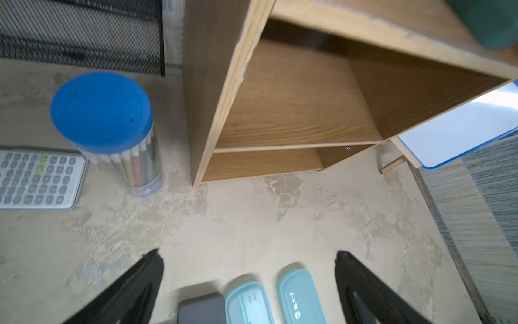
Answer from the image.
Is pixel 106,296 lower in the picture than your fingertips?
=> Yes.
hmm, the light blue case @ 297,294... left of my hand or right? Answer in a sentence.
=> Horizontally, the light blue case @ 297,294 is offset from the gripper to the right.
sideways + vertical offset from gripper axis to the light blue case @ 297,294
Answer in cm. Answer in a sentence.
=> To center the light blue case @ 297,294 on the tool axis, the gripper moves 8.4 cm right and 26.5 cm down.
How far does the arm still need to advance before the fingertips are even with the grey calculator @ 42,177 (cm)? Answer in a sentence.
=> Only counting the approach direction, the grey calculator @ 42,177 is forward of the fingertip plane by 16.2 cm.
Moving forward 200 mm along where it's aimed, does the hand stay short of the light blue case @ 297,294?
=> no
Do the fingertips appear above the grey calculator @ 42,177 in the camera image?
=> No.
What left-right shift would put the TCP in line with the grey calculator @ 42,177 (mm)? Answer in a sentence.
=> Centering the tool tip on the grey calculator @ 42,177 calls for a sideways translation of 307 mm left.
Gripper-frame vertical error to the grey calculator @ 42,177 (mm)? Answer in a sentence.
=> The gripper's vertical error to the grey calculator @ 42,177, expressed in its own frame, is 56 mm down.
